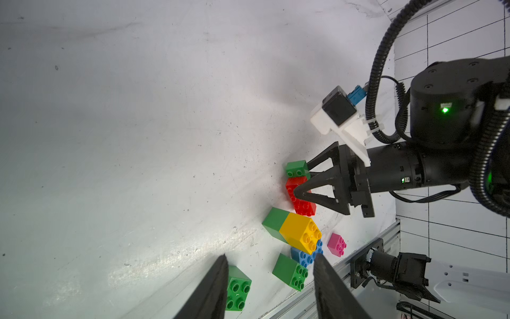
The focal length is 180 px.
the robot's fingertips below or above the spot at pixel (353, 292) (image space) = Above
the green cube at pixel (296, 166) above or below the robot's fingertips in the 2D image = Above
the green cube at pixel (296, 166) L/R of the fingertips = Right
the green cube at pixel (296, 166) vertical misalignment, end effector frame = Down by 2.0 in
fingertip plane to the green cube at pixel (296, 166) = 7.5 in
